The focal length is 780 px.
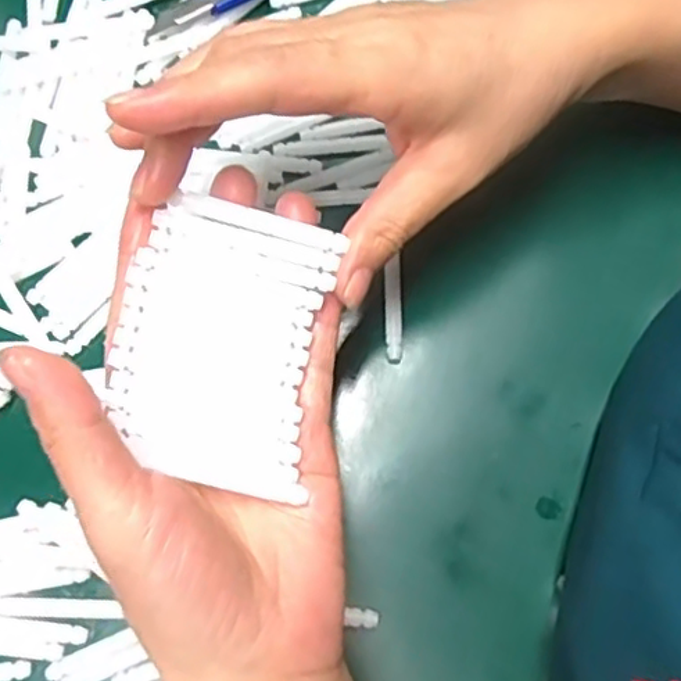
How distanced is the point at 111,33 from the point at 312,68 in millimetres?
177

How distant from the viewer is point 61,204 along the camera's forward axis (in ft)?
1.078

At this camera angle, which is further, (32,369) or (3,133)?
(3,133)

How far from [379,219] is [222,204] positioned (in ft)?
0.163

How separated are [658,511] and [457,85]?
0.460 ft

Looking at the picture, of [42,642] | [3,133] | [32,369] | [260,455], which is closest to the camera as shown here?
[32,369]

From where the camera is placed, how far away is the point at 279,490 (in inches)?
9.52

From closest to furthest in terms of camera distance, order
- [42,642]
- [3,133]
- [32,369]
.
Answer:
[32,369]
[42,642]
[3,133]

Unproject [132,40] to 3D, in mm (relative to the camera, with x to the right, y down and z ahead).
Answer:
(-93, -134, 346)

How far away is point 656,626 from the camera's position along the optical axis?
0.213 meters

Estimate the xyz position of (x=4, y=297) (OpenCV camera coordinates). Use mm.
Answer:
(-136, -17, 316)

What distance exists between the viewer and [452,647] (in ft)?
0.974

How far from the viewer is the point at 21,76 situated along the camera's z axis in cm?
34.1

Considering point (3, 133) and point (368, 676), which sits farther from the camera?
point (3, 133)

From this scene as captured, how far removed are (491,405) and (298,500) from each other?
3.96 inches

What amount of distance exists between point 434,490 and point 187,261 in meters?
0.131

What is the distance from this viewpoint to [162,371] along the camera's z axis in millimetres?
238

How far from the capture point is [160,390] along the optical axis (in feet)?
0.776

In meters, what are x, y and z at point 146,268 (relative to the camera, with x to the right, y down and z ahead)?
(-0.059, -0.022, 0.239)

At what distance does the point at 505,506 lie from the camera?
29.9cm

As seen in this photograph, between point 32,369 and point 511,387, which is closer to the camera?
point 32,369

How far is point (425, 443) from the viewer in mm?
306

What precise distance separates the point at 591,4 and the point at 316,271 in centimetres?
12.6
